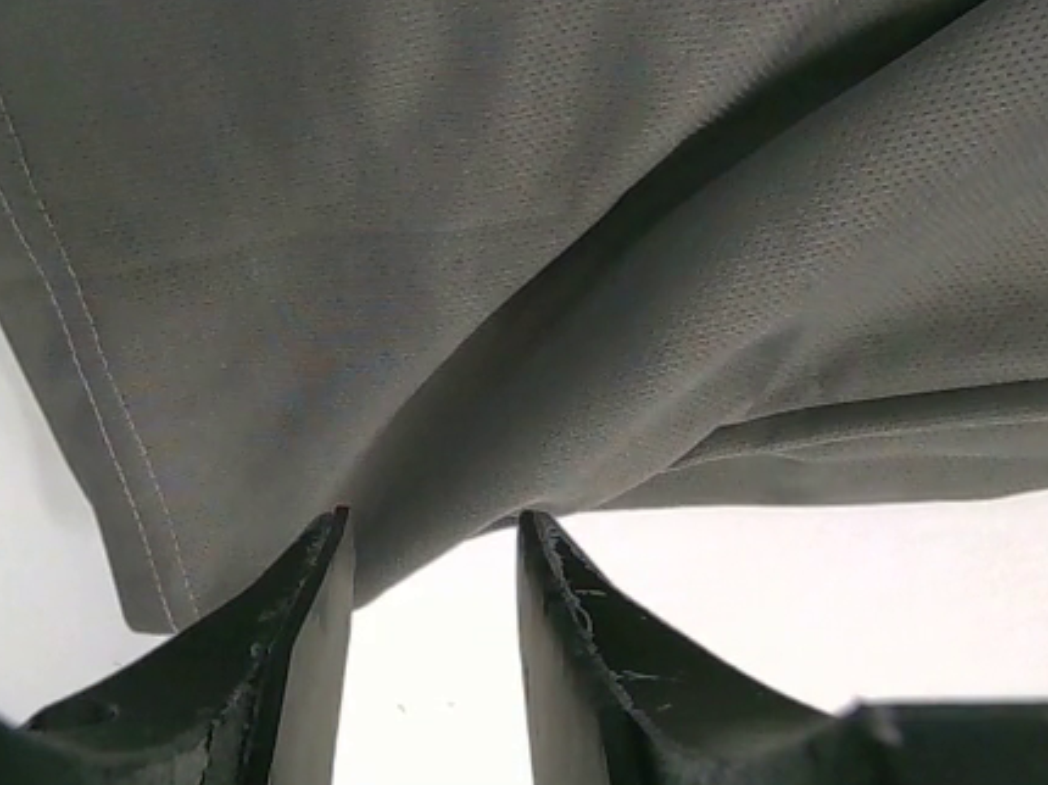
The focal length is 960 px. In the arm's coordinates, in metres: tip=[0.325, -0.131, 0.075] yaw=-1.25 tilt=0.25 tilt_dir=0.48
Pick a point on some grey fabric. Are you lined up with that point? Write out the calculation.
Grey fabric: pixel (447, 181)
Spot straight below the gripper: (442, 355)
Gap right in the picture ~ 0.001 m
Gap up in the picture ~ 0.034 m
Picture right, in the arm's axes = (cos(yaw), sin(yaw)) = (cos(-1.25), sin(-1.25)) = (0.315, -0.949)
Picture up, in the arm's axes = (-sin(yaw), cos(yaw)) = (0.949, 0.315)
Move = gap right * picture right + gap up * picture up = 0.001 * (0.315, -0.949) + 0.034 * (0.949, 0.315) = (0.033, 0.010) m
New position = tip + move = (0.325, -0.131) + (0.033, 0.010) = (0.358, -0.121) m
Distance to move = sqrt(0.033**2 + 0.010**2) = 0.034 m
Lined up (within 0.02 m)? 0.034 >= 0.02, so no
